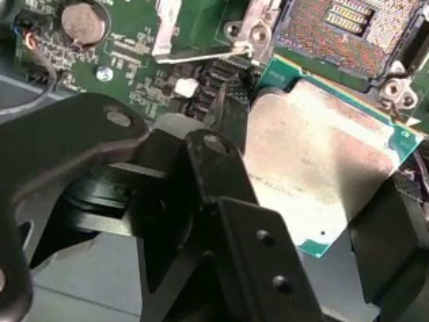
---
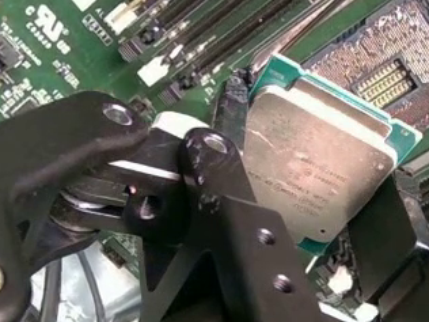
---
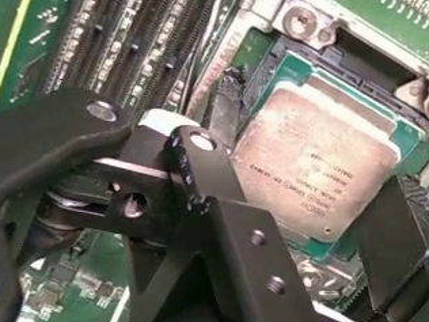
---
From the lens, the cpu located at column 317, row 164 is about 0.150 m away.
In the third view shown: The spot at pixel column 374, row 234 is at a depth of 0.141 m.
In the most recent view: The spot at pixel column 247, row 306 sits 0.072 m from the camera.
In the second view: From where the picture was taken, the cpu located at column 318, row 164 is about 0.144 m away.
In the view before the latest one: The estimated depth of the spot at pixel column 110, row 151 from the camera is 0.103 m.
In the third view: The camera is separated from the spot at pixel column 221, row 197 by 0.097 m.
